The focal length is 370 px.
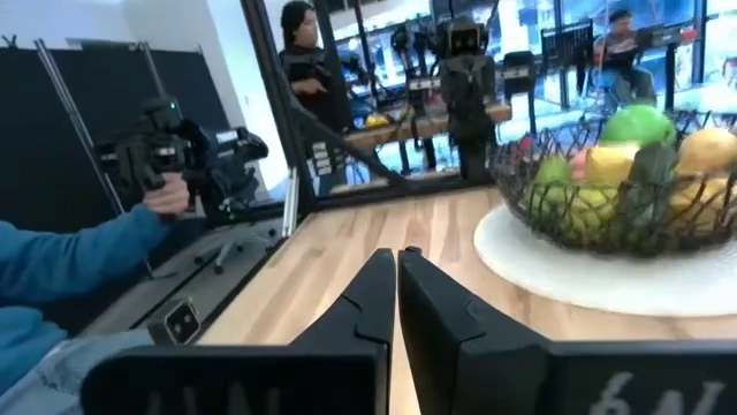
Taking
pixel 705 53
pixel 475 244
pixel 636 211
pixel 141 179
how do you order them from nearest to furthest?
pixel 636 211 → pixel 475 244 → pixel 141 179 → pixel 705 53

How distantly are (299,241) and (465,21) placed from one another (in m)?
0.45

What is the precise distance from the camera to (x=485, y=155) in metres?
0.71

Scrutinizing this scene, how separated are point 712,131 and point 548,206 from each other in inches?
8.32

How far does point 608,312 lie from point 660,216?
0.350 feet

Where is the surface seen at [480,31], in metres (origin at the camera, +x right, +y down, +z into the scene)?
(0.170, -0.259, 0.548)

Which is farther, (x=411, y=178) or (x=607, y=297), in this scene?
(x=411, y=178)

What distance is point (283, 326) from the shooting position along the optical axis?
1.443 feet

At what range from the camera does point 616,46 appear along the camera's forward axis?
2.64m

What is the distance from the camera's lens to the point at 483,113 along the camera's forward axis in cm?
68.8

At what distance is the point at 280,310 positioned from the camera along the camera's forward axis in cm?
47.4

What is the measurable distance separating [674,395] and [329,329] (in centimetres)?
4.5

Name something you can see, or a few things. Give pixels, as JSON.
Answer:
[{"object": "controller", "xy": [165, 152]}]

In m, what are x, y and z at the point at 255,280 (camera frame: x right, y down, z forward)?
(-0.168, 0.111, 0.572)

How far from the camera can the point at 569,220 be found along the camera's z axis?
1.335ft

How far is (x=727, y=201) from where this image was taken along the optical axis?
12.96 inches

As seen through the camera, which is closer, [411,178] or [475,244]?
[475,244]

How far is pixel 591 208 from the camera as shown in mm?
384
